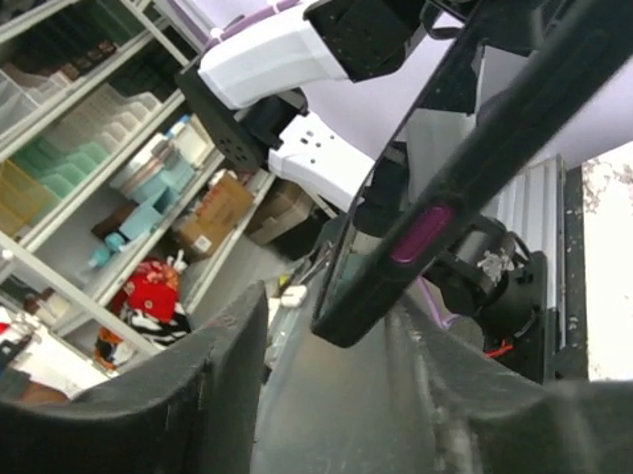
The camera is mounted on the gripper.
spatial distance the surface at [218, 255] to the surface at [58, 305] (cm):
68
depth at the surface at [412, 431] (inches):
3
